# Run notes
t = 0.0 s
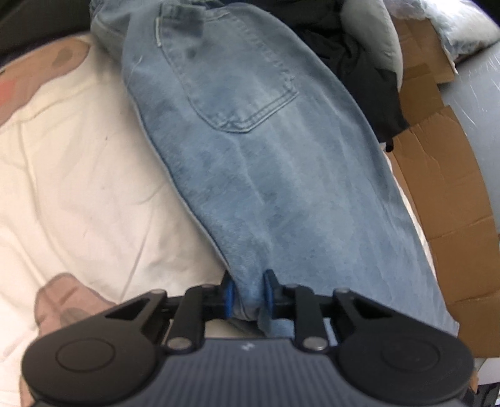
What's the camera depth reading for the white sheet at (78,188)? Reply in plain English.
The camera is separated from the white sheet at (78,188) by 13.5 centimeters.
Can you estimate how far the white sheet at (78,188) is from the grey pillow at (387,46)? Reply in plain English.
The segment joining the grey pillow at (387,46) and the white sheet at (78,188) has a length of 44.3 centimeters.
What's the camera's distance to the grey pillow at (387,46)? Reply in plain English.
The grey pillow at (387,46) appears at a camera distance of 24.7 centimeters.
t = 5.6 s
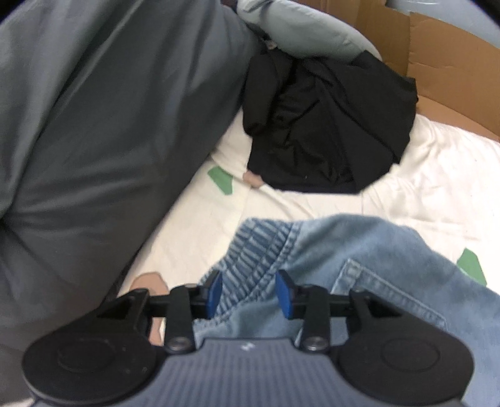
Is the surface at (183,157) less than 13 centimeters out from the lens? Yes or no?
No
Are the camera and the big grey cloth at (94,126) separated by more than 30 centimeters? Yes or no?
No
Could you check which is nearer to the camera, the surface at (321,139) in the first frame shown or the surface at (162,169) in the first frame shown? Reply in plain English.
Of the surface at (321,139) in the first frame shown and the surface at (162,169) in the first frame shown, the shallower in depth is the surface at (162,169) in the first frame shown.
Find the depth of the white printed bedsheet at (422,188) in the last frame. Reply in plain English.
Looking through the camera, the white printed bedsheet at (422,188) in the last frame is about 24.3 centimeters away.
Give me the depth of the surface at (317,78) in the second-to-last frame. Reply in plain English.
Along the camera's viewing axis, the surface at (317,78) in the second-to-last frame is 25.8 centimeters out.
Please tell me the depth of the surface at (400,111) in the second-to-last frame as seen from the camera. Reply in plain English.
The surface at (400,111) in the second-to-last frame lies at roughly 29.2 centimeters from the camera.
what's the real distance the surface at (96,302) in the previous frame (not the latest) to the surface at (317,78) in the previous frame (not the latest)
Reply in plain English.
Taking depth into account, the surface at (96,302) in the previous frame (not the latest) and the surface at (317,78) in the previous frame (not the latest) are 33.4 centimeters apart.
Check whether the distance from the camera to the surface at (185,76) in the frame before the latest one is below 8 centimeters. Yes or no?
No
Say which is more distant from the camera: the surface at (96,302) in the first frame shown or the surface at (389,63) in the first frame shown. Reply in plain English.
Checking the surface at (96,302) in the first frame shown against the surface at (389,63) in the first frame shown, the farther from the camera turns out to be the surface at (389,63) in the first frame shown.
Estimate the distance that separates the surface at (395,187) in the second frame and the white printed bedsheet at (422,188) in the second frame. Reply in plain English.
The Euclidean distance from the surface at (395,187) in the second frame to the white printed bedsheet at (422,188) in the second frame measures 4.4 centimeters.
